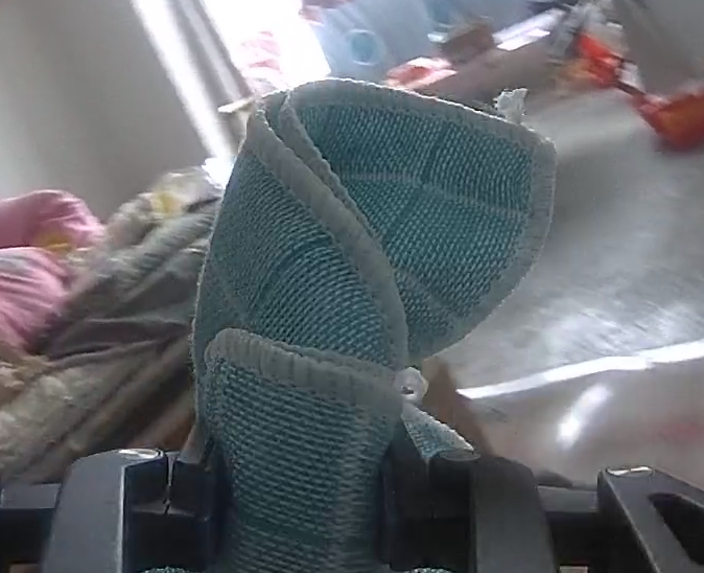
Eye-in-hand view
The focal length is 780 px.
**what depth is the folded light-blue cloth at <356, 233> at
a) 2.9 cm
b) 5.8 cm
c) 11.7 cm**
c) 11.7 cm

**Is the surface at <652, 336> nearer the camera than the surface at <317, 394> is?
a) No
b) Yes**
a) No

**Could you estimate how far the surface at <116, 570> is from the camera?
a) 6.9 cm
b) 3.2 cm
c) 0.7 cm
d) 1.5 cm**
a) 6.9 cm

**Find the depth of the surface at <12, 323>.
a) 669.4 cm
b) 384.5 cm
c) 126.8 cm
d) 220.8 cm**
c) 126.8 cm

**Tell me how far into the scene the surface at <171, 120> sits, measured from the camera.
a) 190.6 cm
b) 58.6 cm
c) 105.7 cm
d) 343.7 cm**
d) 343.7 cm

**If I'm looking through this camera, how far away is the surface at <467, 9>?
a) 640.5 cm
b) 388.5 cm
c) 235.7 cm
d) 142.9 cm**
b) 388.5 cm

**Distance of the surface at <96, 383> from the lens?
a) 260.3 cm
b) 167.3 cm
c) 107.5 cm
d) 405.2 cm**
c) 107.5 cm

